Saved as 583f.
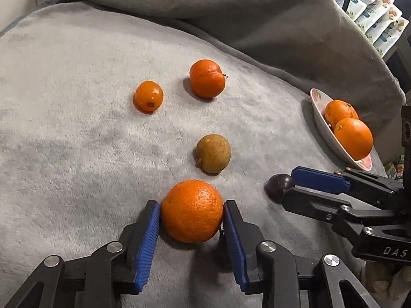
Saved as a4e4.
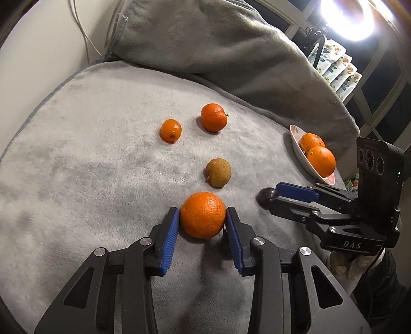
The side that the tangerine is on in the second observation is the right.
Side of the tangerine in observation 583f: right.
